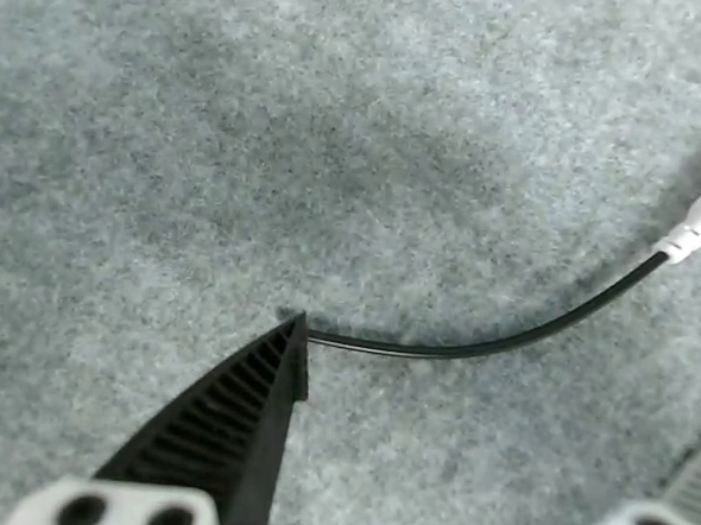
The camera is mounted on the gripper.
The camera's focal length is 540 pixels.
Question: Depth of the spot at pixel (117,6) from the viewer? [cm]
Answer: 16.4 cm

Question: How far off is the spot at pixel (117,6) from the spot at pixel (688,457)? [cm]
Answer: 22.9 cm

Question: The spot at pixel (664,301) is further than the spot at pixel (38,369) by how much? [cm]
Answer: 2.6 cm

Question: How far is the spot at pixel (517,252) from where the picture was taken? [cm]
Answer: 17.3 cm

